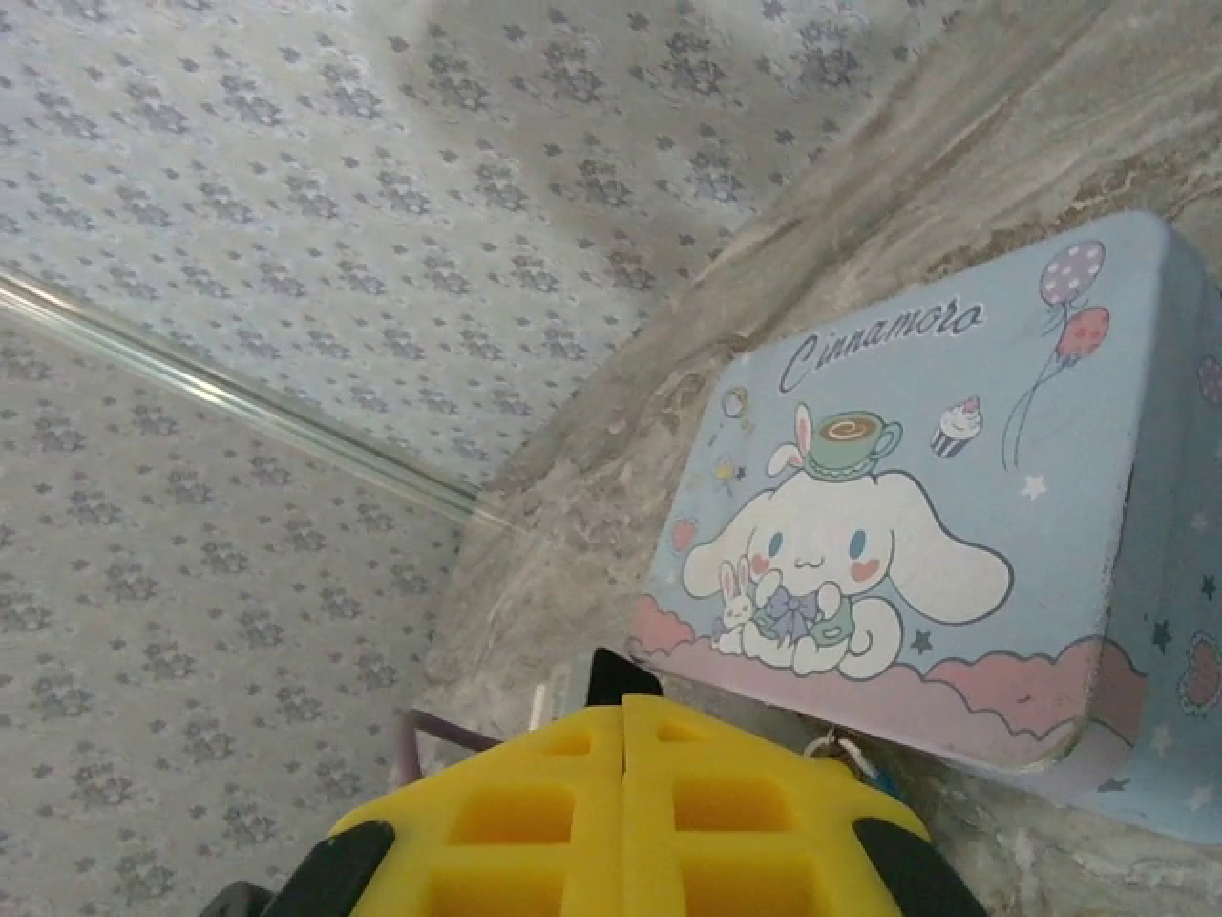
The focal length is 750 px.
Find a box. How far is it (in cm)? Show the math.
Location: (940, 539)
Endpoints: (922, 747), (1093, 225)
Span in pixels = √((1093 − 922)² + (747 − 225)²) = 549 px
Physical span ≈ 12.7 cm
Distance = focal length × physical span ÷ span in pixels = 750 × 12.7 ÷ 549 = 17.3 cm
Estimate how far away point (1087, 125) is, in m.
0.301
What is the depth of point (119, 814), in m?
0.647
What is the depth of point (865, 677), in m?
0.176
